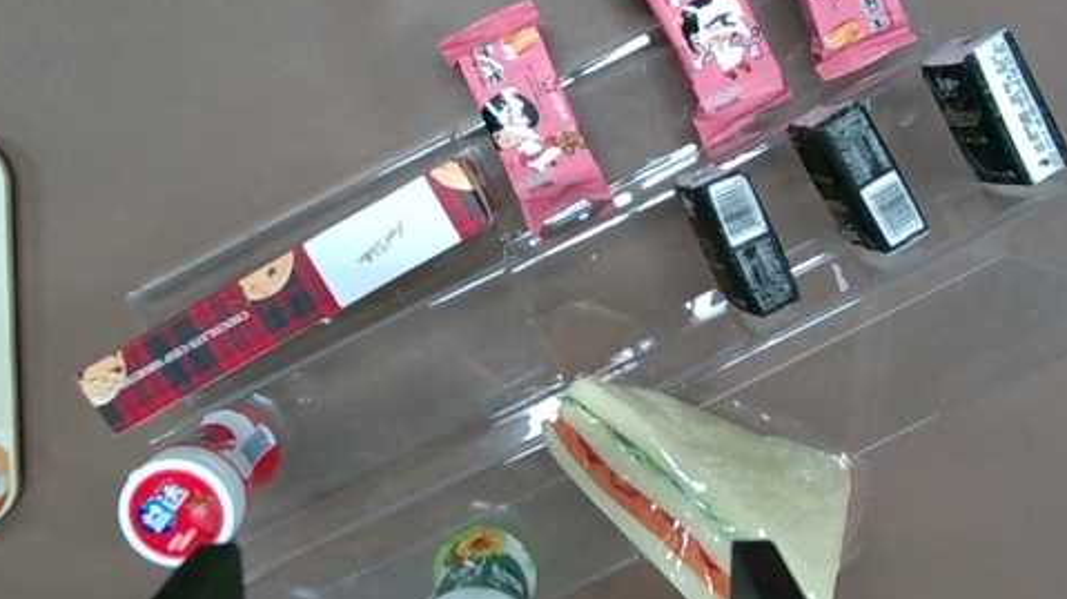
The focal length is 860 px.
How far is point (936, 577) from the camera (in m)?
0.590
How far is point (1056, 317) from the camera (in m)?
0.414
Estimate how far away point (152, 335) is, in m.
0.454
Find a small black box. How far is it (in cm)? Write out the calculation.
Location: (838, 143)
Opposite edges: (820, 110), (896, 248)
Span in pixels = √((896 − 820)² + (248 − 110)²) = 158 px
Actual span ≈ 7.7 cm
Depth = focal length × actual span ÷ span in pixels = 860 × 7.7 ÷ 158 = 41.9 cm
